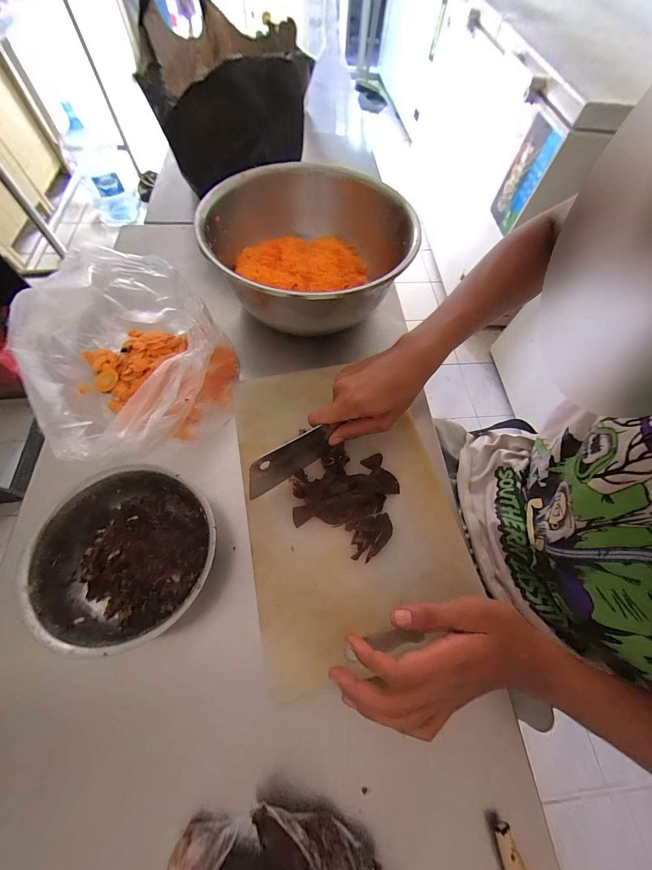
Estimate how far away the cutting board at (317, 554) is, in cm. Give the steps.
Endpoints: (245, 380), (315, 694)
Physical size ≈ 38.2 cm
Size in the image = sqrt((315 - 245)^2 + (694 - 380)^2) = 322 px
Focal length ≈ 300 px
Depth = focal length * physical size / size in the image = 300 * 38.2 / 322 = 35.6 cm
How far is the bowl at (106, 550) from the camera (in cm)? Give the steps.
Endpoints: (25, 560), (214, 559)
Physical size ≈ 18.3 cm
Size in the image = sqrt((214 - 25)^2 + (560 - 559)^2) = 189 px
Depth = focal length * physical size / size in the image = 300 * 18.3 / 189 = 29.0 cm
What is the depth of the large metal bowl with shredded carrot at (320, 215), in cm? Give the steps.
Endpoints: (195, 236), (421, 236)
Physical size ≈ 33.4 cm
Size in the image = 421 - 195 = 226 px
Depth = focal length * physical size / size in the image = 300 * 33.4 / 226 = 44.3 cm
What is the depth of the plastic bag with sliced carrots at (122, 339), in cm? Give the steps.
Endpoints: (10, 351), (235, 352)
Physical size ≈ 27.5 cm
Size in the image = sqrt((235 - 10)^2 + (352 - 351)^2) = 225 px
Depth = focal length * physical size / size in the image = 300 * 27.5 / 225 = 36.7 cm
